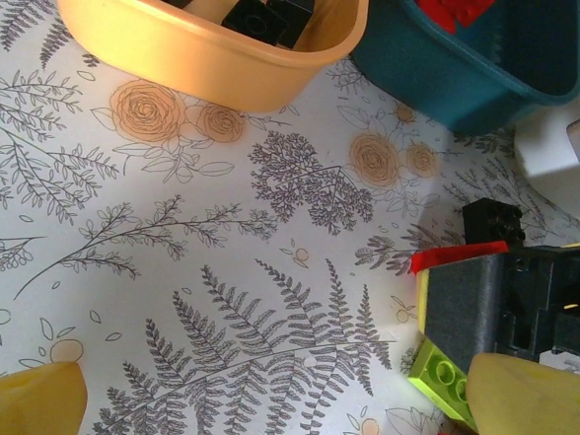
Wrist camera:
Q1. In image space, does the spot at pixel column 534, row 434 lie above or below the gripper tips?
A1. The spot at pixel column 534, row 434 appears below the gripper tips in the shot.

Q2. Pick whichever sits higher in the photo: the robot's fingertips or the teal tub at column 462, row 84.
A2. The teal tub at column 462, row 84 is higher in the photo.

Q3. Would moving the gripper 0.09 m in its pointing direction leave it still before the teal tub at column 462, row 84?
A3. yes

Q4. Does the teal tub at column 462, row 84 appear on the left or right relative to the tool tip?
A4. My answer: right.

